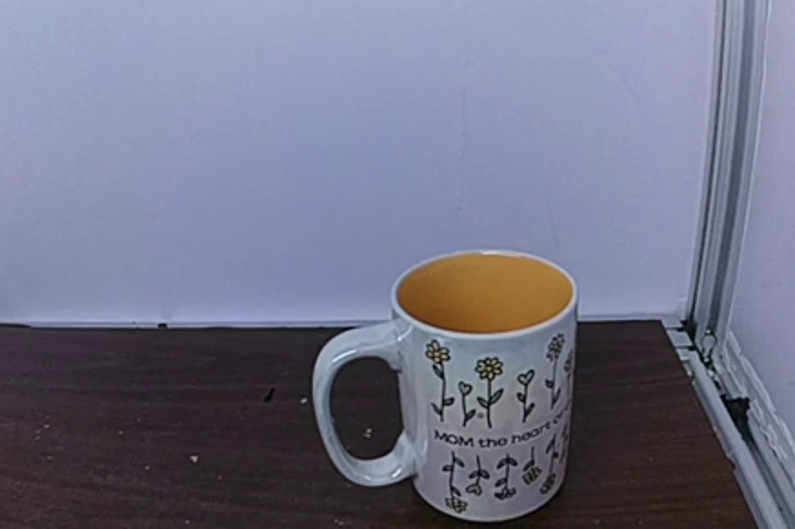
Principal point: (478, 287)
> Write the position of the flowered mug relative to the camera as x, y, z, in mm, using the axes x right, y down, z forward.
[-1, 22, 249]
